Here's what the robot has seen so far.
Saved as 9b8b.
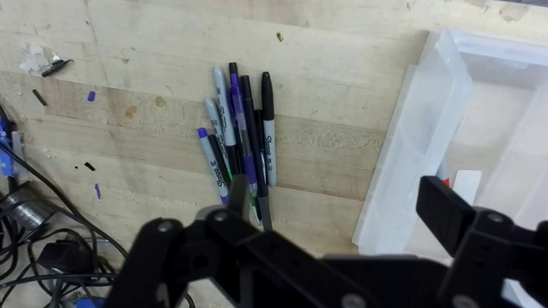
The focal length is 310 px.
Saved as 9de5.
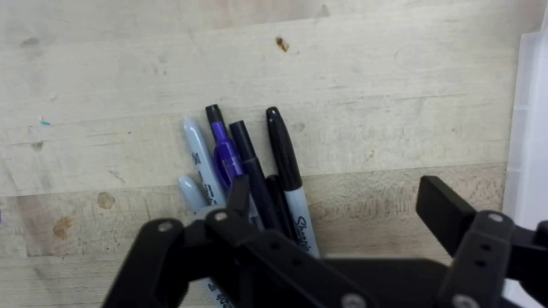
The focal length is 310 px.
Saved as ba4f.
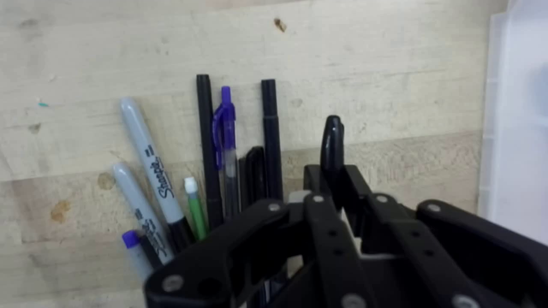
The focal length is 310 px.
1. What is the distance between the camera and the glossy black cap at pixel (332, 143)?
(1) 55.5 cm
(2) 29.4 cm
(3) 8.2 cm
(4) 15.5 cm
(4) 15.5 cm
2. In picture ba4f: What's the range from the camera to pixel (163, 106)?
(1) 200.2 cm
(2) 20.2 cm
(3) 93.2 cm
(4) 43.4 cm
(2) 20.2 cm
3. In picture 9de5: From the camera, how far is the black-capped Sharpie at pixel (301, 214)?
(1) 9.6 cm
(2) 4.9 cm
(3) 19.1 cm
(3) 19.1 cm
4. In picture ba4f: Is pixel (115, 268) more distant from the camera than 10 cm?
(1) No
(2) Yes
(2) Yes
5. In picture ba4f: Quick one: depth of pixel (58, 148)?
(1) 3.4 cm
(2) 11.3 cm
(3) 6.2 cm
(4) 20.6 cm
(4) 20.6 cm
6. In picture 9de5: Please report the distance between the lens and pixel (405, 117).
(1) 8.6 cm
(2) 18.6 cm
(2) 18.6 cm
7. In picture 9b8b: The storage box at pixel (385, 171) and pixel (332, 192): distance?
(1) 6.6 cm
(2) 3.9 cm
(1) 6.6 cm
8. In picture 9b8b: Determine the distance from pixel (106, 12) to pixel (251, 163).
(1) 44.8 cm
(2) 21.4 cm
(2) 21.4 cm
